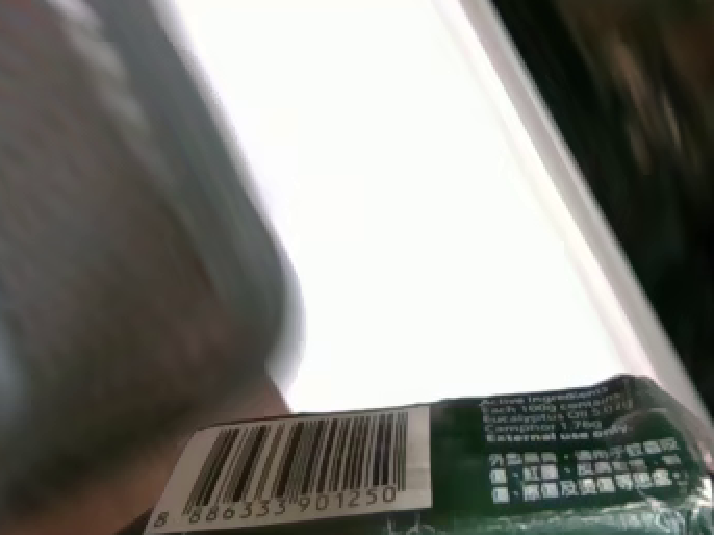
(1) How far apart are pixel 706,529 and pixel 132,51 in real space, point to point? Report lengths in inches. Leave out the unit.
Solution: 17.7
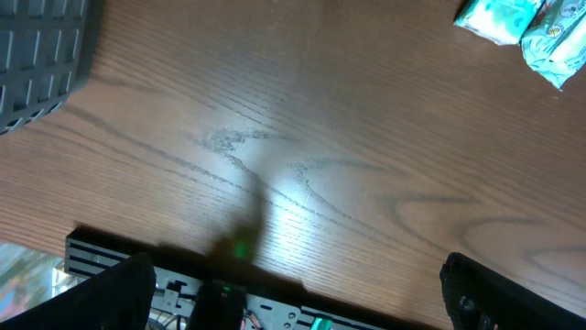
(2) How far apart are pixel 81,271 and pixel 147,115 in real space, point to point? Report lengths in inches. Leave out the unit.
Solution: 9.3
